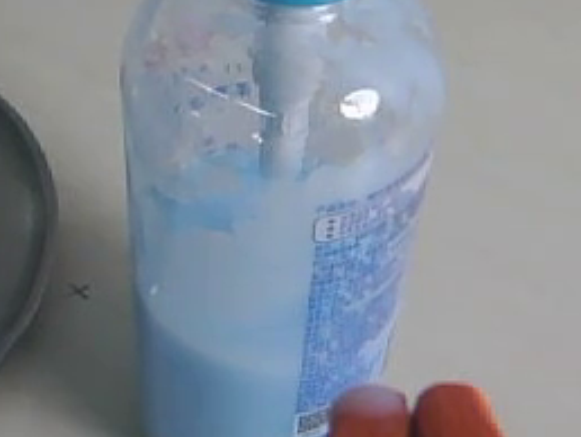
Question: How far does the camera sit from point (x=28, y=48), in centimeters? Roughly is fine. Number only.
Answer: 54

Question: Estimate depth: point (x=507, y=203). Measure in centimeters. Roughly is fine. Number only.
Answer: 49

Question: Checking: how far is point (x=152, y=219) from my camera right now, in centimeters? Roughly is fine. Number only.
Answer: 30

